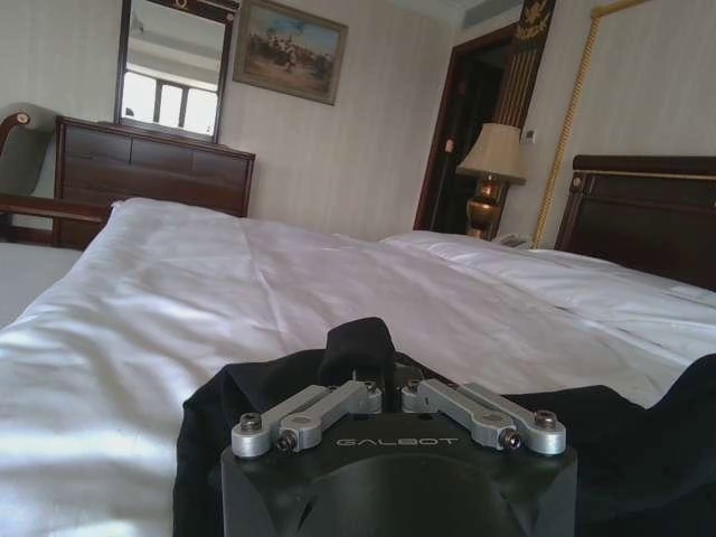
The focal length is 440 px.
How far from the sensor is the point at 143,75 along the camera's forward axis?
3025 mm

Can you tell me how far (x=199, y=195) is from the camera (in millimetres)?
2944

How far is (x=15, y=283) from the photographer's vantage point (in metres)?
1.027

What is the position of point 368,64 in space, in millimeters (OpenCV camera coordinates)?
(66, -1725, 3593)

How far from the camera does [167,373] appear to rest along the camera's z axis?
1.333ft

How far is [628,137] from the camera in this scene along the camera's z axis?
2167 mm

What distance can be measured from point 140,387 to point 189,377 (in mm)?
43

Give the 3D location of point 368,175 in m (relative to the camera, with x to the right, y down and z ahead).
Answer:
(0.070, -0.869, 3.835)

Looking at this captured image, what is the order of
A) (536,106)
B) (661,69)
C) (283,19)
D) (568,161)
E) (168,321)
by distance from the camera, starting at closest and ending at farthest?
1. (168,321)
2. (661,69)
3. (568,161)
4. (536,106)
5. (283,19)

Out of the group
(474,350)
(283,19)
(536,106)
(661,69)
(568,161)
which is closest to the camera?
(474,350)

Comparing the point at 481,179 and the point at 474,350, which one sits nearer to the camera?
the point at 474,350

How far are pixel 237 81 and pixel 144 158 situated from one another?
3.211 feet

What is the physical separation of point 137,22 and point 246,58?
73.4 centimetres

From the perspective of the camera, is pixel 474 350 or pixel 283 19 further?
pixel 283 19

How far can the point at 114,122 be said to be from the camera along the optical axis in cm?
302.0

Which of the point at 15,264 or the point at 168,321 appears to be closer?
the point at 168,321

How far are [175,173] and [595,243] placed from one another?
8.307ft

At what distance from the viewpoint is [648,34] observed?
2124mm

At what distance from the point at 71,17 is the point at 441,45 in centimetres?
274.8

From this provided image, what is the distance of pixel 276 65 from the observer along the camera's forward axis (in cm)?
334.3

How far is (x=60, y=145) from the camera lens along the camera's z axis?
2.597m

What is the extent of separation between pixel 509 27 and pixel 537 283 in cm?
260.9

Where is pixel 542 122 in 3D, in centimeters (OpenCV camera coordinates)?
(112.3, -94.6, 271.8)
